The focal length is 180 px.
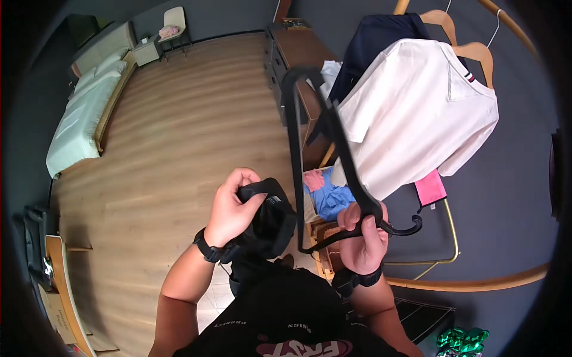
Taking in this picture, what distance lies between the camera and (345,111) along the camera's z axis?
425 millimetres

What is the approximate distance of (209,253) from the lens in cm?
26.6

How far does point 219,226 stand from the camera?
276 millimetres

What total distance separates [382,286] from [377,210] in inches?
7.62

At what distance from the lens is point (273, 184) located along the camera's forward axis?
33.2 centimetres

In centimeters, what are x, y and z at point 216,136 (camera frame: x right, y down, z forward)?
(-54.4, -30.6, 135.5)

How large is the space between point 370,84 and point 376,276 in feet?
1.259

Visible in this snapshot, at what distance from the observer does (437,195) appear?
53.6 centimetres

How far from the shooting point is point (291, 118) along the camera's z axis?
4.150ft

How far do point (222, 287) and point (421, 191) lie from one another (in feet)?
4.523

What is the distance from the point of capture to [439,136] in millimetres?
385

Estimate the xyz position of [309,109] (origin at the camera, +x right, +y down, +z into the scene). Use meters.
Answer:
(0.126, -0.337, 0.885)

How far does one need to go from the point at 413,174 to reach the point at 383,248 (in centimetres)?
47.0

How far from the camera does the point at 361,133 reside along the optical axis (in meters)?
0.476

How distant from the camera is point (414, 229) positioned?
0.693 ft

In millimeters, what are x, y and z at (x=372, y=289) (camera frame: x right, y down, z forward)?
(165, 217, 269)

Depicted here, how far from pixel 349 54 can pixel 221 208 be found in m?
0.462
